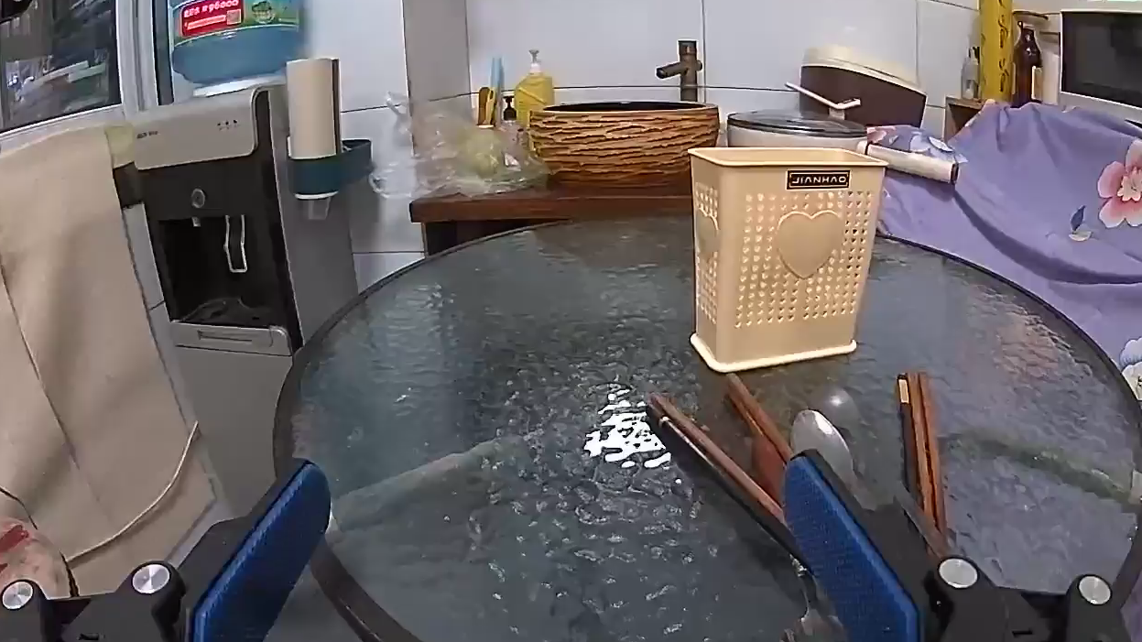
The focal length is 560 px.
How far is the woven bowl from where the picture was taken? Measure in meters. 0.986
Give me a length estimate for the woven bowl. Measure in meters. 0.361
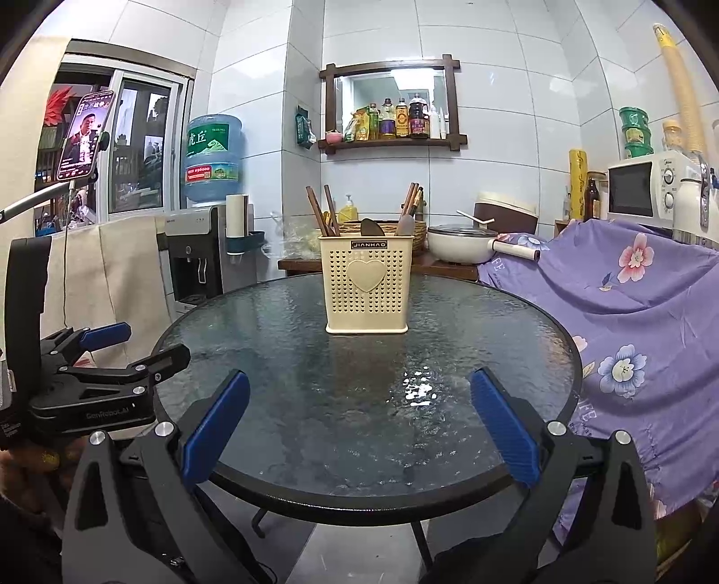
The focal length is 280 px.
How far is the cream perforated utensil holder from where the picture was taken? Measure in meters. 0.417
